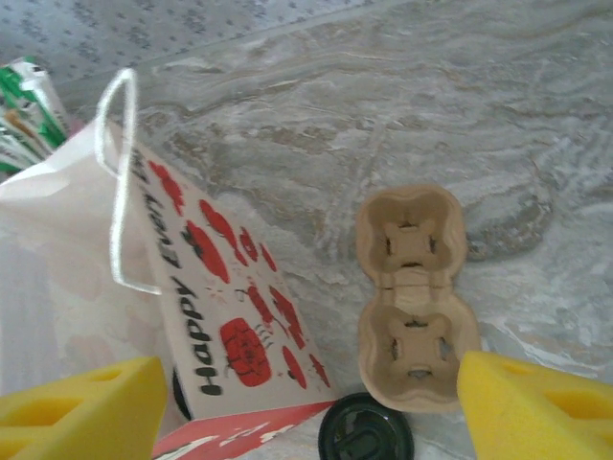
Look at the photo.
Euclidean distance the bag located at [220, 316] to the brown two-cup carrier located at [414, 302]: 19.4 cm.
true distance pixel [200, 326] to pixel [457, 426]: 28.2 cm.
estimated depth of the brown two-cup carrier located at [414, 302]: 34.8 cm.
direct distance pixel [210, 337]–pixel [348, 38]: 52.5 cm.
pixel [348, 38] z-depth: 57.3 cm.
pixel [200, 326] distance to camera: 20.1 cm.
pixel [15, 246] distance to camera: 26.3 cm.
